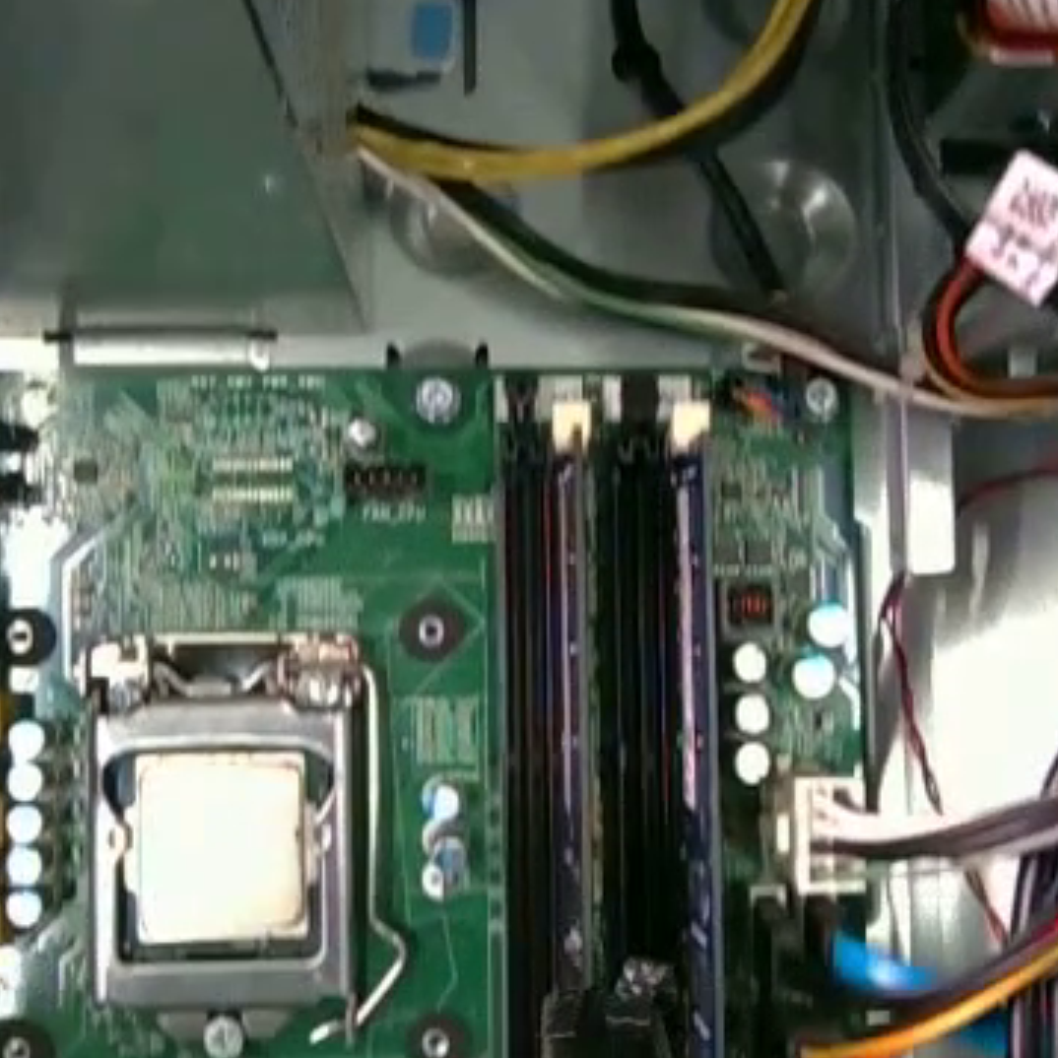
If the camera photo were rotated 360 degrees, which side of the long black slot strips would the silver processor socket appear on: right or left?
left
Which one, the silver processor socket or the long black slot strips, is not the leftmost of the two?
the long black slot strips
